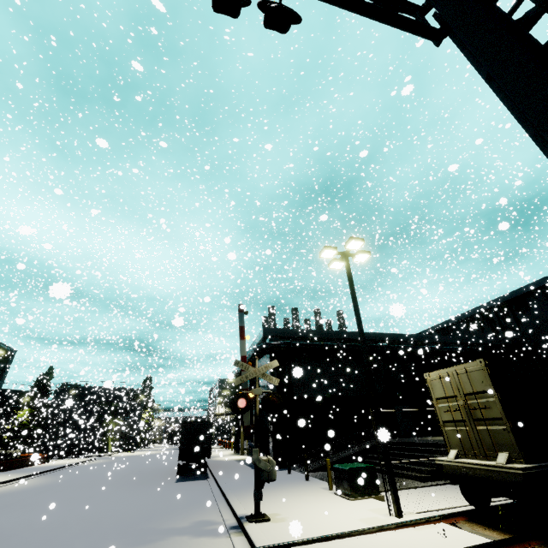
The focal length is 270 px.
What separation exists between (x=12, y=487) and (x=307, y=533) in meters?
24.7

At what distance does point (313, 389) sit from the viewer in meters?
24.3

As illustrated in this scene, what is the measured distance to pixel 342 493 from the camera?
11383 millimetres

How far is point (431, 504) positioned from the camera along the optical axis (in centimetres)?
1020

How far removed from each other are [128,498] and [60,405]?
56.8 meters

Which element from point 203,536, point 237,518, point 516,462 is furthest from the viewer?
point 237,518

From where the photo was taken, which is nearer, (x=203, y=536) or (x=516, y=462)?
(x=516, y=462)

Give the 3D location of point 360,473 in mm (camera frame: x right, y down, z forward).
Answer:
(3561, 8157, 11227)

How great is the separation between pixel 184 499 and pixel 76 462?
106 feet

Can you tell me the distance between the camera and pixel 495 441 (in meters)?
7.79

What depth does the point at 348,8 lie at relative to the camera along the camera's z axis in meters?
3.95

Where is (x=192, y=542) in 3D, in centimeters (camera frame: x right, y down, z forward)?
(-242, 794, 810)

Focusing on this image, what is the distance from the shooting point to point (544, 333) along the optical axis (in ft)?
99.1

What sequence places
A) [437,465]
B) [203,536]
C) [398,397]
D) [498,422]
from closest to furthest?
[498,422] → [203,536] → [437,465] → [398,397]

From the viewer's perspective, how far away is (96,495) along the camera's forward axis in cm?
1560

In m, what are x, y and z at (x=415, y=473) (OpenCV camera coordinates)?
(7.58, 10.64, 14.65)

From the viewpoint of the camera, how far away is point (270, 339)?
985 inches

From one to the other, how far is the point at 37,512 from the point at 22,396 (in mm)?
63496

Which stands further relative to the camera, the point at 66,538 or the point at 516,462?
the point at 66,538

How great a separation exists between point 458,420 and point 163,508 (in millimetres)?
12625

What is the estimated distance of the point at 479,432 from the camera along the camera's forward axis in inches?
324

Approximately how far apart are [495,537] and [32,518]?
662 inches

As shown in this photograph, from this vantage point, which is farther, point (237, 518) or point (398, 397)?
point (398, 397)
